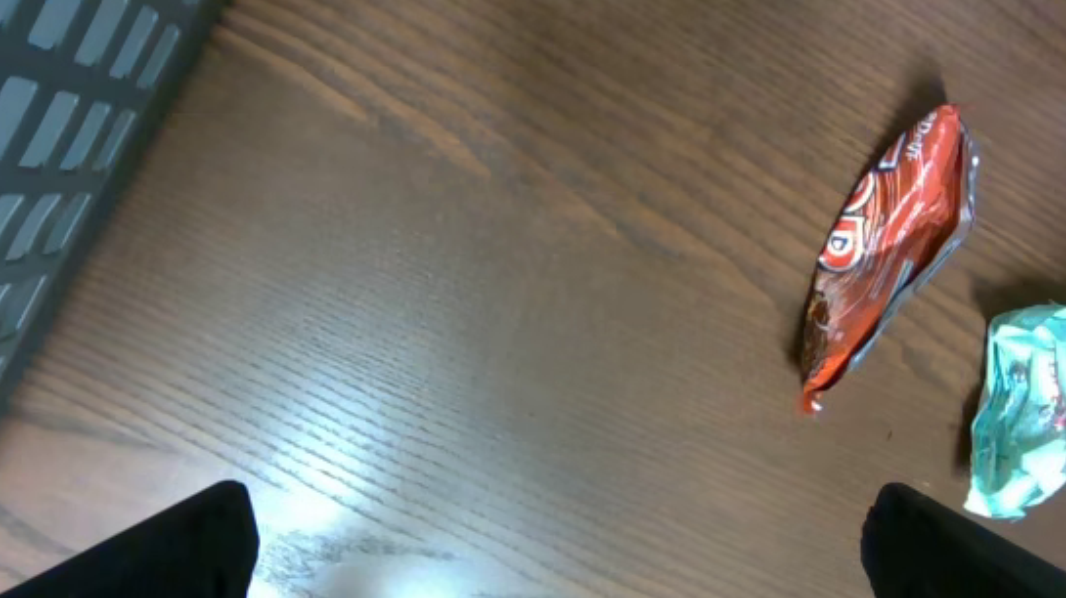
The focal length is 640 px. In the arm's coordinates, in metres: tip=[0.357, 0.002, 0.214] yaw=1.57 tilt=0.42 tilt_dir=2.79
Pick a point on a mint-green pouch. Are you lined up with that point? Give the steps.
Mint-green pouch: at (1047, 339)
Going straight down, the gripper lands at: (488, 333)
Error right in the picture ≈ 0.276 m
Error up in the picture ≈ -0.002 m
Picture right, in the arm's axes = (cos(yaw), sin(yaw)) = (cos(1.57), sin(1.57)) = (0.001, 1.000)
Picture up, in the arm's axes = (-sin(yaw), cos(yaw)) = (-1.000, 0.001)
Move = error right × picture right + error up × picture up = 0.276 × (0.001, 1.000) + (-0.002) × (-1.000, 0.001) = (0.002, 0.276) m
Target = tip + move = (0.357, 0.002) + (0.002, 0.276) = (0.359, 0.278) m
Distance to move = √(0.002² + 0.276²) = 0.276 m
Lined up (within 0.02 m)? 0.276 ≥ 0.02, so no
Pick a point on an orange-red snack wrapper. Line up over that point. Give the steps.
Orange-red snack wrapper: at (902, 225)
Going straight down, the gripper lands at: (488, 333)
Error right in the picture ≈ 0.204 m
Error up in the picture ≈ 0.054 m
Picture right, in the arm's axes = (cos(yaw), sin(yaw)) = (cos(1.57), sin(1.57)) = (0.001, 1.000)
Picture up, in the arm's axes = (-sin(yaw), cos(yaw)) = (-1.000, 0.001)
Move = error right × picture right + error up × picture up = 0.204 × (0.001, 1.000) + 0.054 × (-1.000, 0.001) = (-0.054, 0.204) m
Target = tip + move = (0.357, 0.002) + (-0.054, 0.204) = (0.303, 0.206) m
Distance to move = √((-0.054)² + 0.204²) = 0.211 m
Lined up to begin with (within 0.02 m)? 0.211 ≥ 0.02, so no
